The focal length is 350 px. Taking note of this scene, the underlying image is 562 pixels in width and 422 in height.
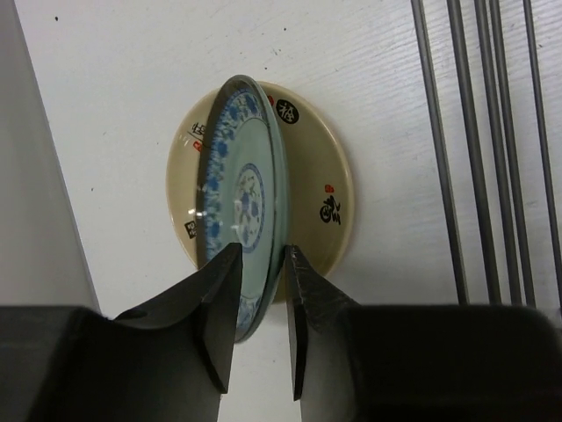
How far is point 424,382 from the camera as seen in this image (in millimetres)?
29

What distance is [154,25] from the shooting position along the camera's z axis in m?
0.271

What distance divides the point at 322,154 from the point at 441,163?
65 millimetres

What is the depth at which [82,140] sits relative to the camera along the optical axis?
34.7 centimetres

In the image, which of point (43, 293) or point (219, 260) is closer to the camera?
point (219, 260)

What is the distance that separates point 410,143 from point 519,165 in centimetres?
5.3

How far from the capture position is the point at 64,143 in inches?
14.39

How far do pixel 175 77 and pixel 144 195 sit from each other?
0.355ft

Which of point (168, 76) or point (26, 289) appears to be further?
point (26, 289)

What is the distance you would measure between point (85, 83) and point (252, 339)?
0.935ft

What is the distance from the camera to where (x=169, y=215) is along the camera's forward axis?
0.988 ft

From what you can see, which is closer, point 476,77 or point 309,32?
point 476,77

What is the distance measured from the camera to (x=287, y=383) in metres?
0.268

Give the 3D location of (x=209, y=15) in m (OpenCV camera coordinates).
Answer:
(-0.046, -0.142, 0.243)

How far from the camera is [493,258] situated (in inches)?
7.13

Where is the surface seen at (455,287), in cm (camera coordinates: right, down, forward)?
(10.2, 4.1, 19.3)

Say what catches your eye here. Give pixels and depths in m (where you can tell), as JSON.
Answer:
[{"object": "tan plate", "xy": [318, 189], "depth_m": 0.211}, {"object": "teal plate", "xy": [237, 202]}]

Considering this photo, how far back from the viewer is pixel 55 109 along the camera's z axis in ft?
1.187
